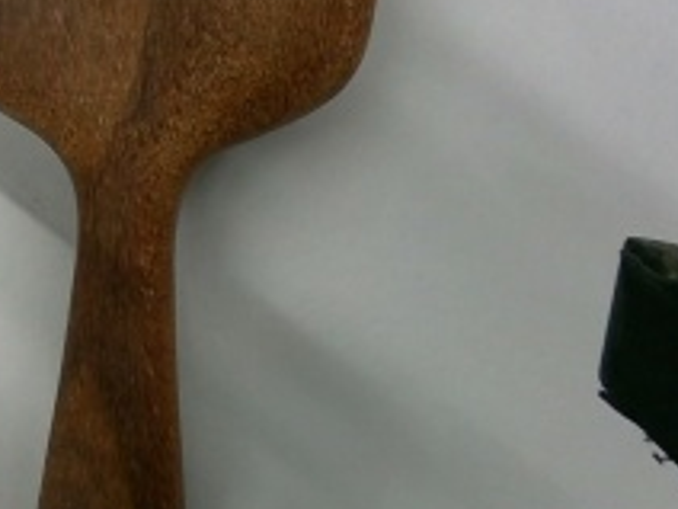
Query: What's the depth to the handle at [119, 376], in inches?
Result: 5 in
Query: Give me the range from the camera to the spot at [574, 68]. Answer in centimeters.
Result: 16 cm
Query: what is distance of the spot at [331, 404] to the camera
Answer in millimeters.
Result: 151 mm
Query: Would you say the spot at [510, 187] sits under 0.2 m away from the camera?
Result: Yes
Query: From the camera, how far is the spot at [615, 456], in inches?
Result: 6 in
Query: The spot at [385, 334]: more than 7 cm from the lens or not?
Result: Yes
